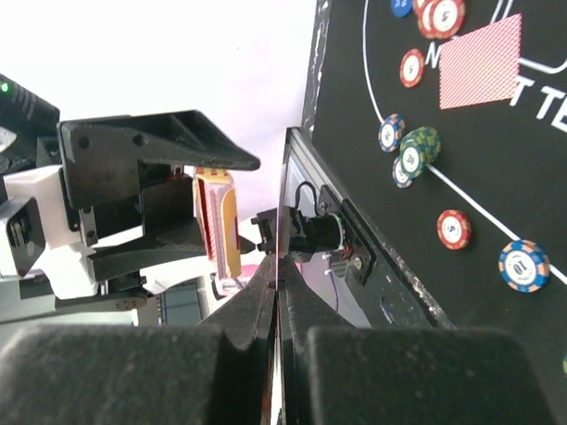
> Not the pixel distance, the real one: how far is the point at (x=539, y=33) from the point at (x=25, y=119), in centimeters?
About 38.7 centimeters apart.
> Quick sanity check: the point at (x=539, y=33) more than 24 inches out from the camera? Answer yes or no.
no
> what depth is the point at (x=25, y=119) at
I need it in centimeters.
Estimated at 26.6 centimeters.
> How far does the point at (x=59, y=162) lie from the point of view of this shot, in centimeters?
Its depth is about 28.9 centimeters.
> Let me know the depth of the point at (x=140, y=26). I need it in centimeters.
It's roughly 61.9 centimeters from the lens.
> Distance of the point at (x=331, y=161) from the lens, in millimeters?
I'd say 647 millimeters.
